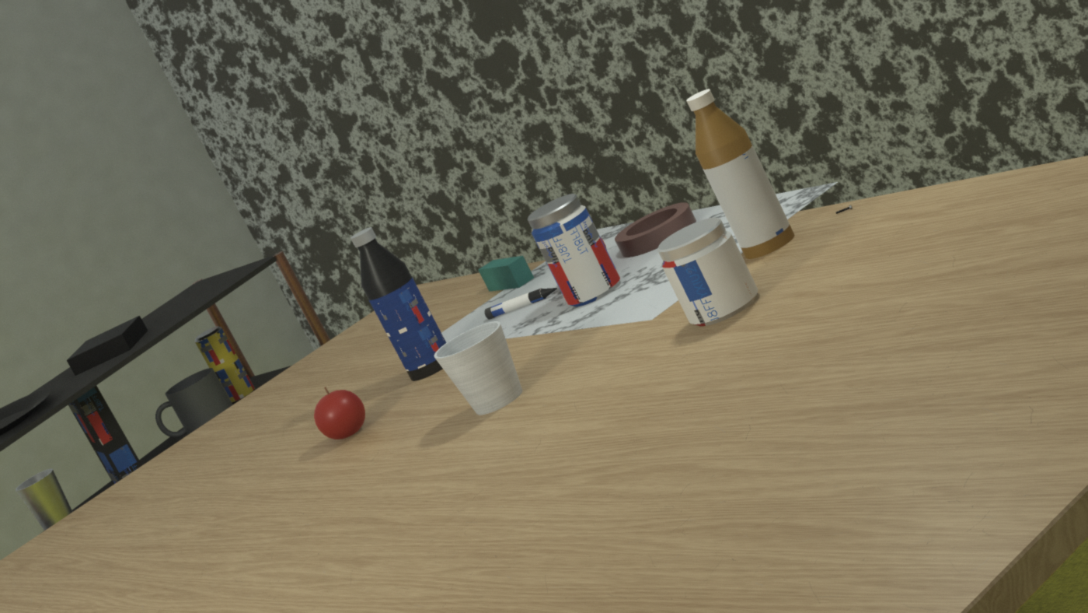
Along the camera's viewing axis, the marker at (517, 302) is 2.65 meters out.
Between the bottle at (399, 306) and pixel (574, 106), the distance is 2.99 meters.
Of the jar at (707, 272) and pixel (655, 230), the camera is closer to the jar at (707, 272).
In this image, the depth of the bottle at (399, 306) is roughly 2.53 meters.
